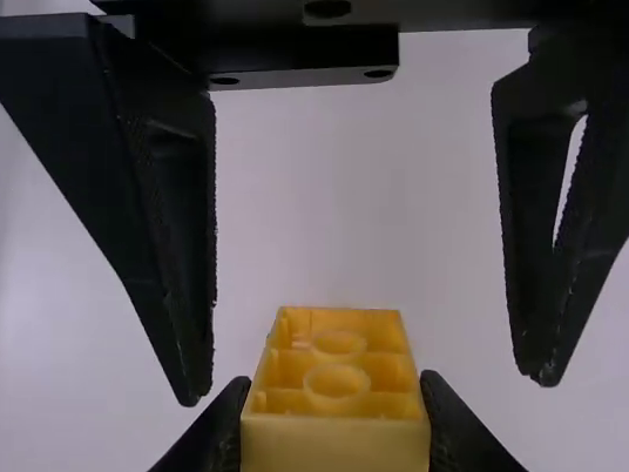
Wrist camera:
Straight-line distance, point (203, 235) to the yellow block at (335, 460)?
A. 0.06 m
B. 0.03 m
A.

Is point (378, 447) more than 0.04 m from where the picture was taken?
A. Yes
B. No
A.

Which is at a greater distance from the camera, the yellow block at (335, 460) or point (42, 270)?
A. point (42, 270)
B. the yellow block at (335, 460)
A.

